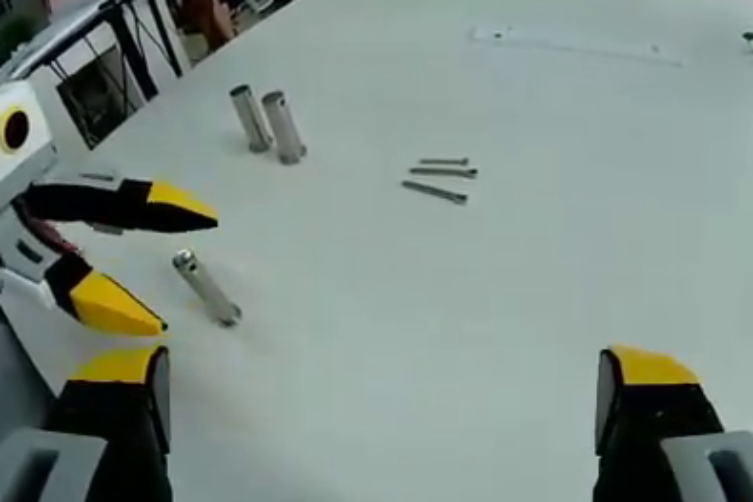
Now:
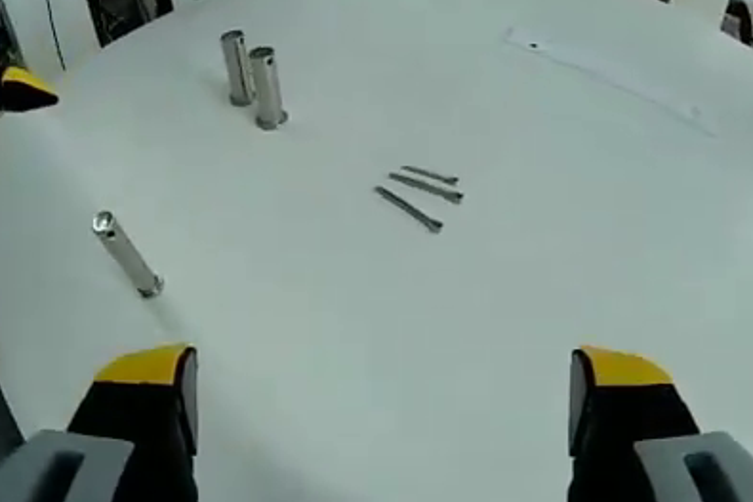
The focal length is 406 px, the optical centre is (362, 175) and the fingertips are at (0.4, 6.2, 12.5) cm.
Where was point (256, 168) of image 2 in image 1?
[294, 196]
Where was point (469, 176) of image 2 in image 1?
[478, 156]
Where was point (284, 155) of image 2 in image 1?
[315, 180]
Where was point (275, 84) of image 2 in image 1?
[290, 123]
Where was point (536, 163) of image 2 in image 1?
[530, 130]
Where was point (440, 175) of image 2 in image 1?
[453, 160]
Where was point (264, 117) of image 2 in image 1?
[286, 153]
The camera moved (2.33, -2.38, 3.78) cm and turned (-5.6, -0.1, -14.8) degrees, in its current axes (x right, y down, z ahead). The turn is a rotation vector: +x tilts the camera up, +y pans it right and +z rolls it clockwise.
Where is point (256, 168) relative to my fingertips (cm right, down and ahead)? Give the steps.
In image 1: (294, 196)
Lens distortion: small
Without the rotation = (294, 196) rotated by (5.6, 0.1, 14.8) degrees = (297, 139)
Disparity in x = 297 - 256 = 41 px
Pixels from centre = 297 - 362 = -65 px
Depth = (focal length * move right - pixels from centre * move ahead) / disparity = (406 * 2.33 - (-65) * 3.78) / 41 = (945.98 - (-245.7)) / 41 = 1191.68 / 41 = 29.1 cm
Right of the camera ≈ -7.8 cm
Down from the camera ≈ -0.5 cm
Offset = (right, down, depth) - fingertips = (-7.8, -0.5, 29.1) - (0.4, 6.2, 12.5) = (-8.2, -6.7, 16.6) cm
Between the fingers? no
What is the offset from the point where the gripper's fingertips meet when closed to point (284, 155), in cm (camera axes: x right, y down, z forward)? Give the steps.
In image 1: (315, 180)
Lens distortion: small
Without the rotation = (315, 180) rotated by (5.6, 0.1, 14.8) degrees = (321, 129)
Disparity in x = 321 - 284 = 37 px
Pixels from centre = 321 - 362 = -41 px
Depth = (focal length * move right - pixels from centre * move ahead) / disparity = (406 * 2.33 - (-41) * 3.78) / 37 = (945.98 - (-154.98)) / 37 = 1100.96 / 37 = 29.8 cm
Right of the camera = (x - centre x) * depth / focal length = (284 - 362) * 29.8 / 406 = -5.7 cm
Down from the camera = (y - centre y) * depth / focal length = (155 - 175) * 29.8 / 406 = -1.5 cm
Offset = (right, down, depth) - fingertips = (-5.7, -1.5, 29.8) - (0.4, 6.2, 12.5) = (-6.1, -7.7, 17.3) cm
Between the fingers? no
